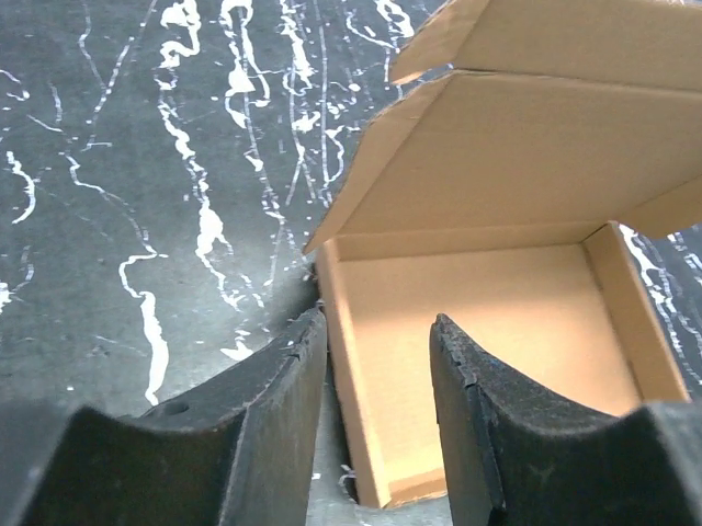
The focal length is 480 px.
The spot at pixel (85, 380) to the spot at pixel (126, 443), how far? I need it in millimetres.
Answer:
200 mm
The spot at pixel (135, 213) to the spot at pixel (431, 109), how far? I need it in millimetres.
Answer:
173 mm
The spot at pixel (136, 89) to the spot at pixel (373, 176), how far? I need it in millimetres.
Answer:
179 mm
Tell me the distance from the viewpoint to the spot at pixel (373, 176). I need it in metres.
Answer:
0.185 m
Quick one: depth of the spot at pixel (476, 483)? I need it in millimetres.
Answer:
76 mm
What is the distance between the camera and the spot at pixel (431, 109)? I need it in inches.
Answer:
5.9 in
